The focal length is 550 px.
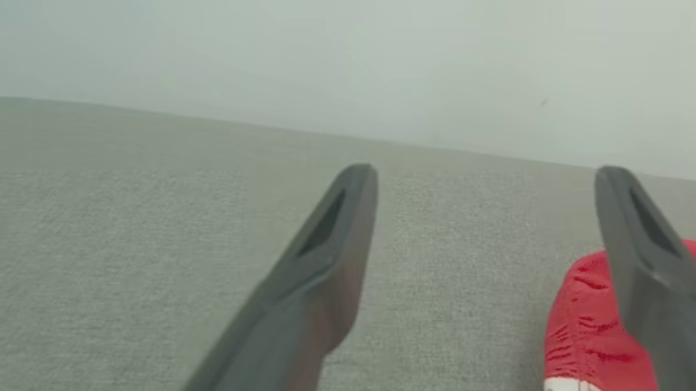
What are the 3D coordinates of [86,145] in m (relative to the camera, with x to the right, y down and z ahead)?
(-0.172, -0.034, 0.406)

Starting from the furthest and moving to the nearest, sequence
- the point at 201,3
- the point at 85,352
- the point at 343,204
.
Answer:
1. the point at 201,3
2. the point at 85,352
3. the point at 343,204

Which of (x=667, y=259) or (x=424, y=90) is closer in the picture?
(x=667, y=259)

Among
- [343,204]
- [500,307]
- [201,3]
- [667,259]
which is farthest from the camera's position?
[201,3]

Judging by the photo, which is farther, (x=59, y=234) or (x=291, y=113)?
(x=291, y=113)

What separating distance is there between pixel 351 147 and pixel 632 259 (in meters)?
0.372

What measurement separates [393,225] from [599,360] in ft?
0.526

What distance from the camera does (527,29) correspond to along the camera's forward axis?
1.912 feet

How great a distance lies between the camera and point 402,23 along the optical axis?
0.592 metres

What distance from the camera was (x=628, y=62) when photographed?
23.23 inches

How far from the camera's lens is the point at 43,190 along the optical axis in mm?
354

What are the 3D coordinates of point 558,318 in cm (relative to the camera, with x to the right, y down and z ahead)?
(9.2, 5.5, 22.9)

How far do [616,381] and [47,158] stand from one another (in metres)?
0.360

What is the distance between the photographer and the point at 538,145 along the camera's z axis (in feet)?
2.138

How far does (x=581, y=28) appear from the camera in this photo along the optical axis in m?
0.577

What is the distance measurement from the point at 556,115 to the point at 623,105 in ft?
0.281

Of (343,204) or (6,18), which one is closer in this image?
(343,204)

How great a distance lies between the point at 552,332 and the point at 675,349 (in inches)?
6.64

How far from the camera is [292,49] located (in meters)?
0.617

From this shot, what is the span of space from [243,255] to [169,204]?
0.217 feet

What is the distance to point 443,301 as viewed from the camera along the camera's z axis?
0.940ft

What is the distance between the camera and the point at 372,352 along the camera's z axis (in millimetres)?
257

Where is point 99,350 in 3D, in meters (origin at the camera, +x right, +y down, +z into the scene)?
(-0.102, 0.065, 0.256)
